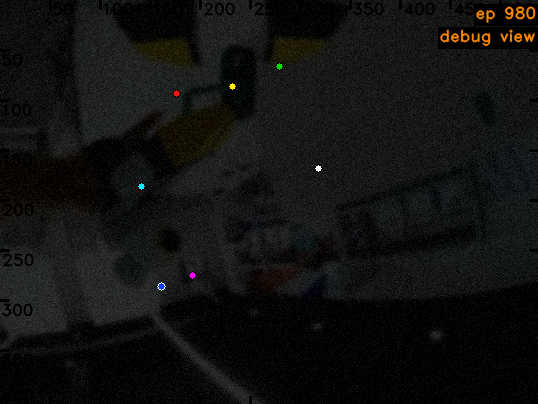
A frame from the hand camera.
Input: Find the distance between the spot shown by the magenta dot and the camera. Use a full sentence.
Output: From the lens, the spot shown by the magenta dot is about 2.246 m away.
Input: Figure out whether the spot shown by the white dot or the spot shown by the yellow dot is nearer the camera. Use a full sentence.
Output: The spot shown by the yellow dot and the spot shown by the white dot differ in depth, and the closer of them is the spot shown by the yellow dot.
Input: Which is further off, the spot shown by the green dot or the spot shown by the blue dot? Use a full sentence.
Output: Of the spot shown by the green dot and the spot shown by the blue dot, the more distant from the viewpoint is the spot shown by the blue dot.
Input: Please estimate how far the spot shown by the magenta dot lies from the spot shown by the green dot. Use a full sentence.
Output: Measured in 3D, the distance from the spot shown by the magenta dot to the spot shown by the green dot is 2.130 m.
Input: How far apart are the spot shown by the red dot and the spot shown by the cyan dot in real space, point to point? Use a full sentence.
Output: A string stretched from the spot shown by the red dot to the spot shown by the cyan dot would measure 0.512 m.
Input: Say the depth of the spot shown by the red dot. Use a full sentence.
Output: Along the camera's viewing axis, the spot shown by the red dot is 0.572 m out.
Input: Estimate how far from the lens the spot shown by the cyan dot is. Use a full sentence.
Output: Looking through the camera, the spot shown by the cyan dot is about 0.158 m away.
